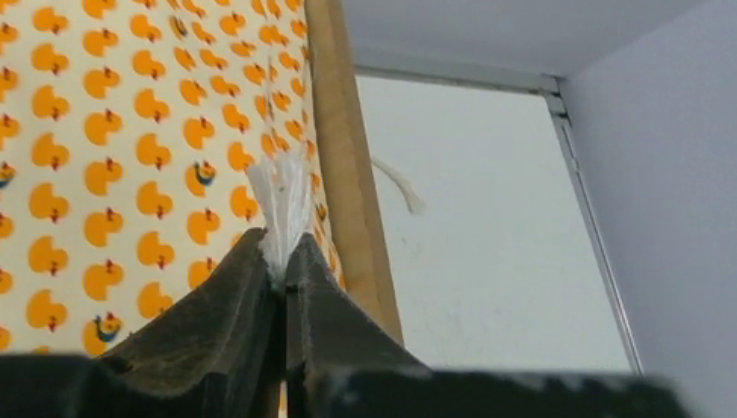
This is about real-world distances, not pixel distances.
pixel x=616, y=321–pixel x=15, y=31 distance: 681 mm
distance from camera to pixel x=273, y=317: 114 mm
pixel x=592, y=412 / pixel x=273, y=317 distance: 86 mm
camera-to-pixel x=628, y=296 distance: 824 mm
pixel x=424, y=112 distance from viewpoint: 682 mm
